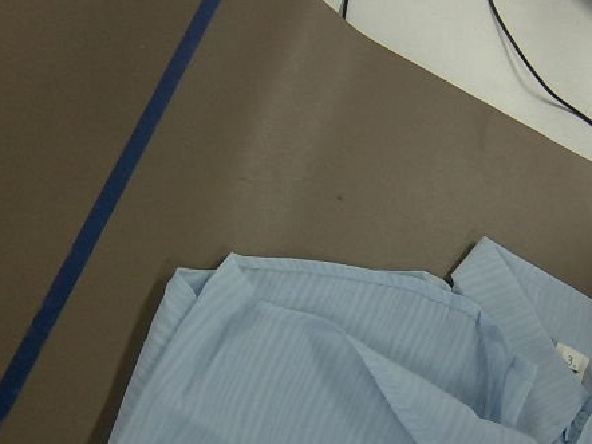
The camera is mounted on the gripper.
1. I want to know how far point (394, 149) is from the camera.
Around 40.1 centimetres
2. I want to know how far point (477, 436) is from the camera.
Around 36.0 centimetres
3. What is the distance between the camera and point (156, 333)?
Around 32.2 centimetres
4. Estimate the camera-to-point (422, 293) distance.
Around 37.5 centimetres
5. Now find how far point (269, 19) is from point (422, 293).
Around 19.5 centimetres
